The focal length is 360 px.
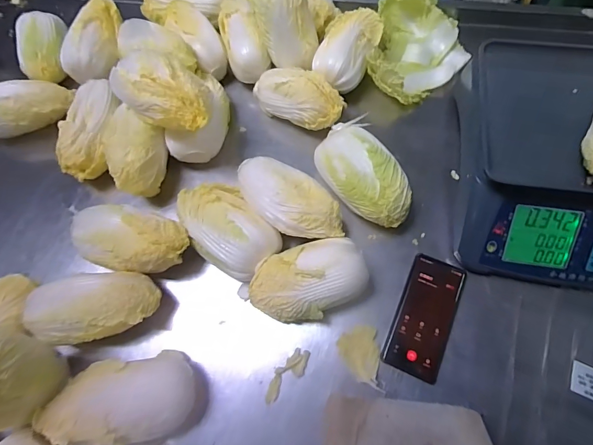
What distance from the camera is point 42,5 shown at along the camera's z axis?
846 millimetres

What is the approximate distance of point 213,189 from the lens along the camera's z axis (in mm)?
560

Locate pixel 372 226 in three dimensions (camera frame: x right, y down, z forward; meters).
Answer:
(0.126, 0.007, 0.582)

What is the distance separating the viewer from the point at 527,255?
19.83 inches

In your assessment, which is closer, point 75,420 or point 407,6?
point 75,420

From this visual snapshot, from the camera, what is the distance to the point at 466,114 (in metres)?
0.566

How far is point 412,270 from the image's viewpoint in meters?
0.540

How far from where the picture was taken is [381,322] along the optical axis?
0.523 m

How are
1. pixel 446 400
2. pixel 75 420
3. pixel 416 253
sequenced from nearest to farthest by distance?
pixel 75 420 < pixel 446 400 < pixel 416 253

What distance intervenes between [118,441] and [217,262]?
240 mm

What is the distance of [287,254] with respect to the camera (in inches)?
19.85

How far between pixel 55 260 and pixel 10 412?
259mm

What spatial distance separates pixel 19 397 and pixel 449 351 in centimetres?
53.6

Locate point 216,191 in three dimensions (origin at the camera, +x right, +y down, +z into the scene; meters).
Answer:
(-0.122, -0.049, 0.554)

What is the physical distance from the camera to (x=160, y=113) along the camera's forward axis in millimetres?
519

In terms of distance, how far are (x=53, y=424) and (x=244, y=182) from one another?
380 mm

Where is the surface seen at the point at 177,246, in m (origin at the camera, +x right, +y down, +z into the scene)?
(-0.169, 0.033, 0.522)

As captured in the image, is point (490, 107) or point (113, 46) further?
point (113, 46)

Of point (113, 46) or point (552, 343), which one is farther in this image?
point (113, 46)

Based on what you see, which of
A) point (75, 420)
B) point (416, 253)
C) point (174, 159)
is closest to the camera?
point (75, 420)

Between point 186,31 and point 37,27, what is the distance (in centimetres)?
28.3

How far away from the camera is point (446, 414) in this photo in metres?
0.475

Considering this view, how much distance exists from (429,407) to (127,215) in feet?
1.597
